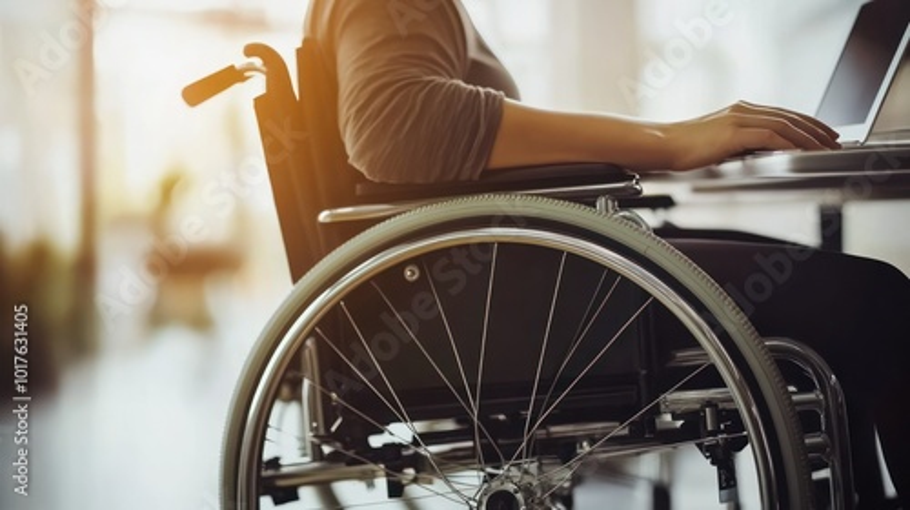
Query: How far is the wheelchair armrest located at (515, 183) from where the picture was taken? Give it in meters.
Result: 1.434 m
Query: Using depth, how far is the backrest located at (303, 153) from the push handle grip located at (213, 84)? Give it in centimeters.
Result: 16.2 cm
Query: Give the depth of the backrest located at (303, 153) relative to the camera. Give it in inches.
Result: 58.0 in
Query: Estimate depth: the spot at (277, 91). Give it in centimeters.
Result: 148.4 cm
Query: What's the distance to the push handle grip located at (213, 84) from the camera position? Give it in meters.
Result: 1.554 m
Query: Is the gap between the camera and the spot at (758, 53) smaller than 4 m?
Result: yes
